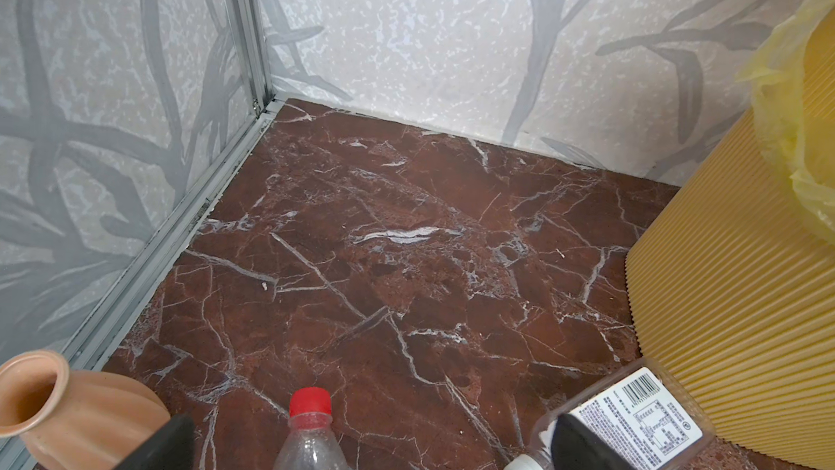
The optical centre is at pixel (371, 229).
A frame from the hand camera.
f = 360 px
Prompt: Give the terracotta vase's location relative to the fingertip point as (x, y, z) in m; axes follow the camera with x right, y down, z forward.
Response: (-0.155, 0.041, 0.099)

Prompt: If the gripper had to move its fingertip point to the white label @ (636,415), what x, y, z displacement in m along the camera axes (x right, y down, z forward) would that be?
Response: (0.202, 0.079, 0.179)

